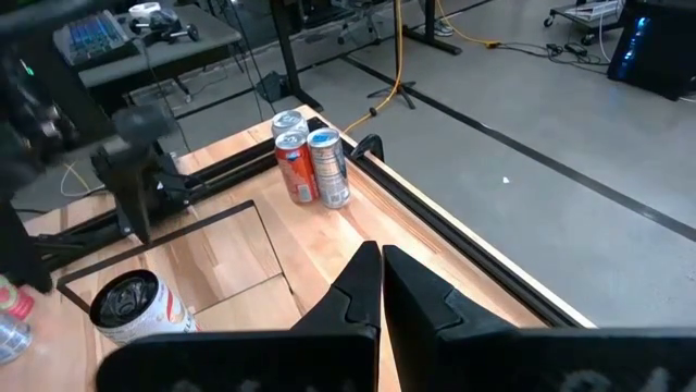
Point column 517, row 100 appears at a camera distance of 2.44 m.
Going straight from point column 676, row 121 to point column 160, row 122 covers 2.77 m.
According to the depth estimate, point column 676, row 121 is 2.07 m from the camera.
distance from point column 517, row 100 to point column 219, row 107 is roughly 2.27 m
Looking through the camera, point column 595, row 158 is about 1.91 m away.
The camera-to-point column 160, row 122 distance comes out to 0.25 m.
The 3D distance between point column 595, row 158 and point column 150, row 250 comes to 2.14 m.
